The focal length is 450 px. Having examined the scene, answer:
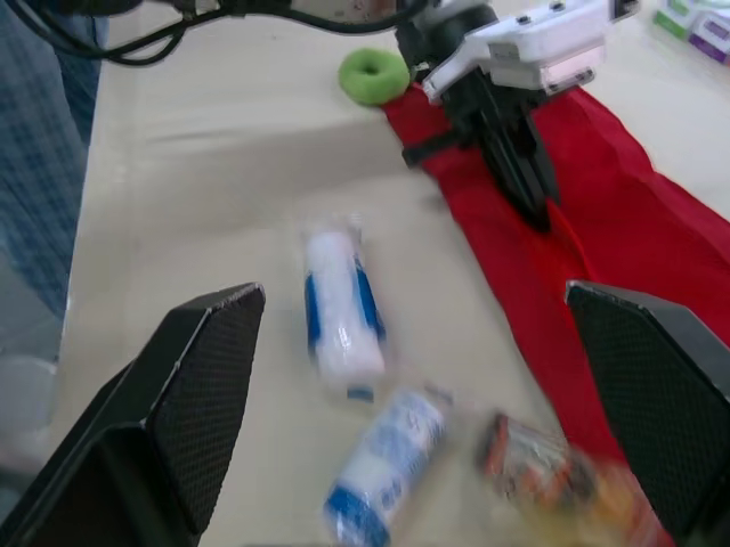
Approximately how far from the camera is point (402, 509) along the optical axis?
0.603ft

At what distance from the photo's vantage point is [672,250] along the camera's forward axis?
0.266 metres

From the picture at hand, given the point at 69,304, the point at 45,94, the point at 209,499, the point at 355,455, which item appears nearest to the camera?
the point at 209,499

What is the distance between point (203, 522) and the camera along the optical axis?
6.8cm

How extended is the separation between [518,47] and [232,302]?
196mm

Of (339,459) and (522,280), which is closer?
(339,459)

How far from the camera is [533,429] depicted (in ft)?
0.665

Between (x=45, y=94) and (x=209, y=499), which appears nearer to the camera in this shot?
(x=209, y=499)

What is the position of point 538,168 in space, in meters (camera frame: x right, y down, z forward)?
(0.104, -0.066, 0.268)

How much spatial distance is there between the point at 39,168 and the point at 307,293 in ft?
1.869

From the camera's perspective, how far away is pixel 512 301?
24.8cm

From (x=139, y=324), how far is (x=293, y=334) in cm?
8.1

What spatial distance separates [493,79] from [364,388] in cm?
17.8

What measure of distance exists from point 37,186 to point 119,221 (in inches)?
17.85

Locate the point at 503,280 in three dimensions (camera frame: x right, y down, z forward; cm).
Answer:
(7.9, 0.2, 25.6)

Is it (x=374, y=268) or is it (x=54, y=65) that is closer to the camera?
(x=374, y=268)

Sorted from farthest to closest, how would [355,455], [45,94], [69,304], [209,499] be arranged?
[45,94], [69,304], [355,455], [209,499]

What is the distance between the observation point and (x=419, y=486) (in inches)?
7.48

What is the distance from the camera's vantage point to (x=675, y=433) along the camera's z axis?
6.7 centimetres

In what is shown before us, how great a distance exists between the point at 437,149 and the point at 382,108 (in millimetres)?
99

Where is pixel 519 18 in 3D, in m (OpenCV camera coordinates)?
(0.076, -0.128, 0.219)

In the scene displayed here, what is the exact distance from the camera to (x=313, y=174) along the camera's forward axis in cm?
31.0

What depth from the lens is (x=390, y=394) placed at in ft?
0.703
